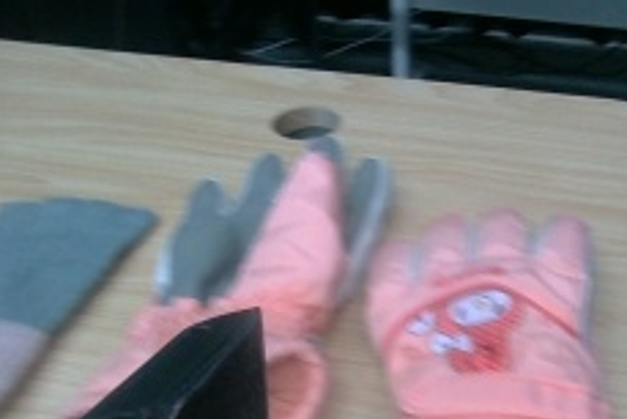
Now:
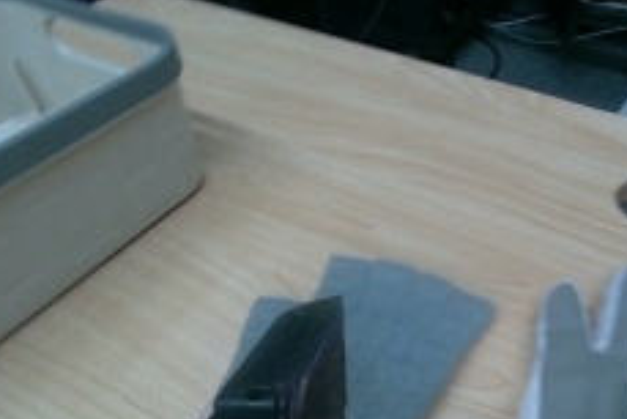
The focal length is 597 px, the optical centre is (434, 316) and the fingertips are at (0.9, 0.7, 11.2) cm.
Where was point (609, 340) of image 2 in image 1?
[238, 207]
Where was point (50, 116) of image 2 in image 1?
out of view
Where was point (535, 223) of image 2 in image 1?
[198, 152]
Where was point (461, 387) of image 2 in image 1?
[124, 276]
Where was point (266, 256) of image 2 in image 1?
out of view
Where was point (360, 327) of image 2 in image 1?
[25, 248]
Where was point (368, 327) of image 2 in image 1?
[32, 247]
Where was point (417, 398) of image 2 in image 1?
[74, 286]
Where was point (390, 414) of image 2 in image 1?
[48, 301]
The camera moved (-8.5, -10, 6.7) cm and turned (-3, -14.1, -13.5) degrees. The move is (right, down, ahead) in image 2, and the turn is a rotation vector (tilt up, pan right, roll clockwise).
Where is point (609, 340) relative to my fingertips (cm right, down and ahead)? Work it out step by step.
Match in image 1: (238, 207)
Lens distortion: small
Corrected for the turn = (238, 207) rotated by (3, 14.1, 13.5) degrees = (422, 155)
Shift in x = 422 − 609 = -187 px
Pixels from centre = 422 − 434 = -12 px
Depth = (focal length × move right − pixels from centre × move ahead) ÷ shift = (597 × (-8.5) − (-12) × 6.7) ÷ (-187) = (-5074.5 − (-80.4)) ÷ (-187) = -4994.1 ÷ (-187) = 26.7 cm
Right of the camera = (x − centre x) × depth ÷ focal length = (609 − 434) × 26.7 ÷ 597 = 7.8 cm
Down from the camera = (y − centre y) × depth ÷ focal length = (340 − 316) × 26.7 ÷ 597 = 1.1 cm
From the fingertips = (right, down, depth) − fingertips = (7.8, 1.1, 26.7) − (0.9, 0.7, 11.2) = (6.9, 0.4, 15.5) cm
Between the fingers? no
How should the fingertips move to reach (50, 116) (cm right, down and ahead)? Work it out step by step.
Match in image 1: out of view, so can't triangulate
Depth by eye ≈ 26.8 cm
Right of the camera ≈ -17.4 cm
Down from the camera ≈ -9.1 cm
From the fingertips = (right, down, depth) − fingertips = (-17.4, -9.1, 26.8) − (0.9, 0.7, 11.2) = (-18.3, -9.8, 15.6) cm
Between the fingers? no
